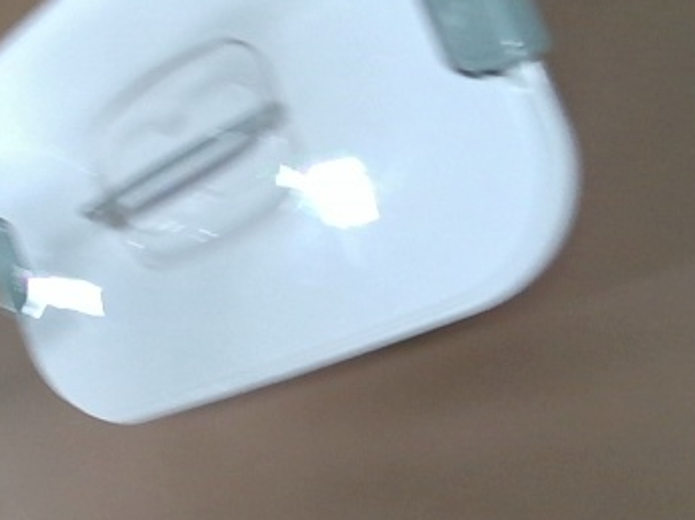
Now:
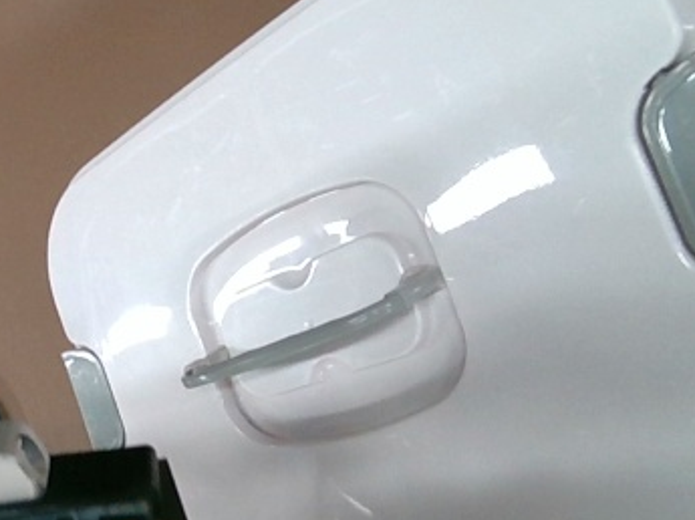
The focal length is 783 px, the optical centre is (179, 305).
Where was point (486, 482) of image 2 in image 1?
[318, 265]
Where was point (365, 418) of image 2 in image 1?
[228, 231]
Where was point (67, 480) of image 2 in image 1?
moved
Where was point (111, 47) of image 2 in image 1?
out of view
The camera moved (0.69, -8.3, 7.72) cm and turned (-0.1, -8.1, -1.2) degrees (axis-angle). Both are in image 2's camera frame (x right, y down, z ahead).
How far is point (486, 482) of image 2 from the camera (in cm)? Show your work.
Match in image 1: (318, 265)
Lens distortion: small
Corrected for the turn = (318, 265) rotated by (0.1, 8.1, 1.2) degrees = (437, 266)
Disparity in y = 266 − 482 = -216 px
Pixels from centre = 266 − 305 = -39 px
Depth = (focal length × move down − pixels from centre × move ahead) / disparity = (783 × (-8.3) − (-39) × 7.72) / (-216) = (-6498.9 − (-301.08)) / (-216) = -6197.82 / (-216) = 28.7 cm
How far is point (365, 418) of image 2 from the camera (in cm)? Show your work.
Match in image 1: (228, 231)
Lens distortion: small
Corrected for the turn = (228, 231) rotated by (0.1, 8.1, 1.2) degrees = (342, 230)
Disparity in y = 230 − 418 = -188 px
Pixels from centre = 230 − 305 = -75 px
Depth = (focal length × move down − pixels from centre × move ahead) / disparity = (783 × (-8.3) − (-75) × 7.72) / (-188) = (-6498.9 − (-579)) / (-188) = -5919.9 / (-188) = 31.5 cm
